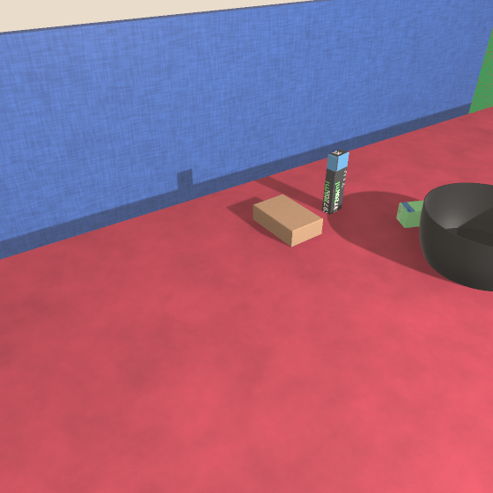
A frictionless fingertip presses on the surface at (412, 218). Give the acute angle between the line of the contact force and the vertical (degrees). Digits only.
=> 90
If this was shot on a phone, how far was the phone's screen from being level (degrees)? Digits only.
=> 55
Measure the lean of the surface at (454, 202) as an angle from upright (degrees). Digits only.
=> 7
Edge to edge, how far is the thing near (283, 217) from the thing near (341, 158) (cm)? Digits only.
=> 4.1
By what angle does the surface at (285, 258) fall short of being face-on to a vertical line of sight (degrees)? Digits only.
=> 0
